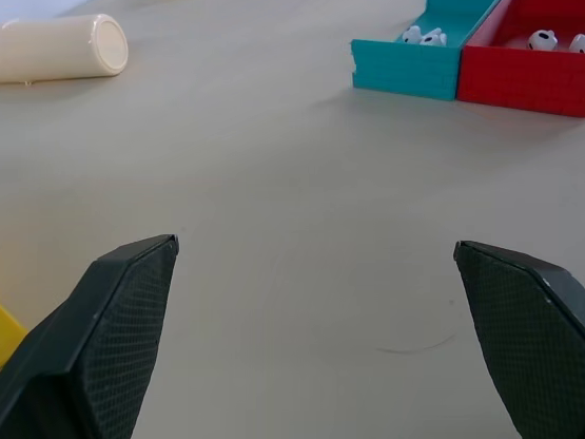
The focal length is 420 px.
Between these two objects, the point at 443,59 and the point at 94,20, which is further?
the point at 94,20

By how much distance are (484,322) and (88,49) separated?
499mm

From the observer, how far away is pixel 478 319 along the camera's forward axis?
0.091 meters

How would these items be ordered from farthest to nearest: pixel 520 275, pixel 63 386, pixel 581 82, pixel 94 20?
pixel 94 20 → pixel 581 82 → pixel 520 275 → pixel 63 386

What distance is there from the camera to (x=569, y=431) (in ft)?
0.206

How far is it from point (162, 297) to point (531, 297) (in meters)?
0.072

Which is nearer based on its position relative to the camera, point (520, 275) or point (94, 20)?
point (520, 275)

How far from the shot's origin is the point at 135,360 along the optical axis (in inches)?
2.86

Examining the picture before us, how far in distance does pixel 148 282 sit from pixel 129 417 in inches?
0.95

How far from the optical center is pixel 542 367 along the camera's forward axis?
0.225 feet

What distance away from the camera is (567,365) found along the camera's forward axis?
6.3 cm

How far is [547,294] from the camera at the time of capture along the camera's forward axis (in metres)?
0.069

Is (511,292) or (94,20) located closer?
(511,292)

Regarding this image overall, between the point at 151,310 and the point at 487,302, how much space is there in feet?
0.226

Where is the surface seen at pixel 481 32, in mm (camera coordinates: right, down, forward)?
(135, -134, 299)

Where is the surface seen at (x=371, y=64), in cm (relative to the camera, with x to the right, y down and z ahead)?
(6.2, -12.2, 32.9)

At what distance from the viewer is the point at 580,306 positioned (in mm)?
66

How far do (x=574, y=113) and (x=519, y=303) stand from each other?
0.252 m

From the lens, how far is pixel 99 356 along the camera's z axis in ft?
0.199

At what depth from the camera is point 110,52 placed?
0.468 metres

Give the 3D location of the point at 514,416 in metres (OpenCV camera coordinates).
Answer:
(0.041, 0.036, 0.076)

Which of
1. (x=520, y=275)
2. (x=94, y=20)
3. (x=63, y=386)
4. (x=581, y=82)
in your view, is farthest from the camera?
(x=94, y=20)
